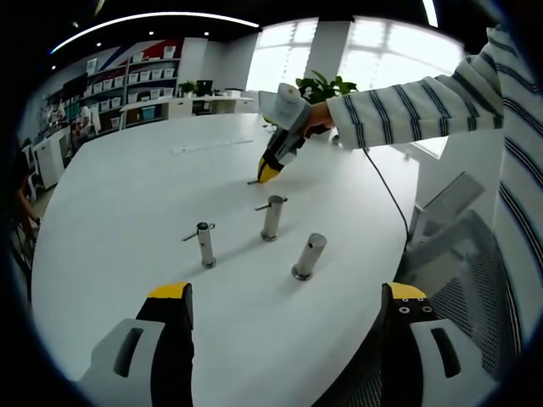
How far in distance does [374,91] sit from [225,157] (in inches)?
15.45

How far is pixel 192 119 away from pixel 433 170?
246.3 cm

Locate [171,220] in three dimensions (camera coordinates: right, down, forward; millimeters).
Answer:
(-172, 20, 238)

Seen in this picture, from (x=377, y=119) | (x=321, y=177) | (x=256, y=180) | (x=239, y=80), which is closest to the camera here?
(x=377, y=119)

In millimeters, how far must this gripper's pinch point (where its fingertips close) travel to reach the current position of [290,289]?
90

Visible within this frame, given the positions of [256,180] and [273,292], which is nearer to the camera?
[273,292]

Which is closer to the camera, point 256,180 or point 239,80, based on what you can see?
point 256,180

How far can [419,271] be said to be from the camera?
0.235 m

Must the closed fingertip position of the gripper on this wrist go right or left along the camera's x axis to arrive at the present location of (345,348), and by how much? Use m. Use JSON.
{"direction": "right", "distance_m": 0.064}

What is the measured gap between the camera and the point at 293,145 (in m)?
0.305

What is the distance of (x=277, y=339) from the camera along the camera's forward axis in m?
0.144

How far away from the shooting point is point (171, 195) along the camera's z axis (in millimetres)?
286

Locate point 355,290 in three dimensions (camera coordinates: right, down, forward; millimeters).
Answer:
(97, 110, 207)

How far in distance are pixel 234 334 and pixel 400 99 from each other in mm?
408

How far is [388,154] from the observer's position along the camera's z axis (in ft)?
3.562

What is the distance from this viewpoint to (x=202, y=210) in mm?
273

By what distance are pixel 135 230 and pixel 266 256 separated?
20.7 cm

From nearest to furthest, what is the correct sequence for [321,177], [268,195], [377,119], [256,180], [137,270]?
[137,270]
[377,119]
[268,195]
[256,180]
[321,177]

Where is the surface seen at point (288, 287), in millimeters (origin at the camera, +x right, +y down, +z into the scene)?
(6, 94, 199)

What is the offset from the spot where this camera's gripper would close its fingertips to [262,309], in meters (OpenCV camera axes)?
(-0.026, 0.050, 0.054)

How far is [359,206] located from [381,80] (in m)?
2.392

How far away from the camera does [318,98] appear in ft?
2.429

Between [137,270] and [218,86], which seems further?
[218,86]

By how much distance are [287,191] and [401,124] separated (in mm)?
263

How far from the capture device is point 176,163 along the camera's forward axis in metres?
0.386

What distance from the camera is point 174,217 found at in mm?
246

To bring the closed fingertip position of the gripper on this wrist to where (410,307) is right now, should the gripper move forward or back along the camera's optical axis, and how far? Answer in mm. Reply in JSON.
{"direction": "back", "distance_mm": 48}
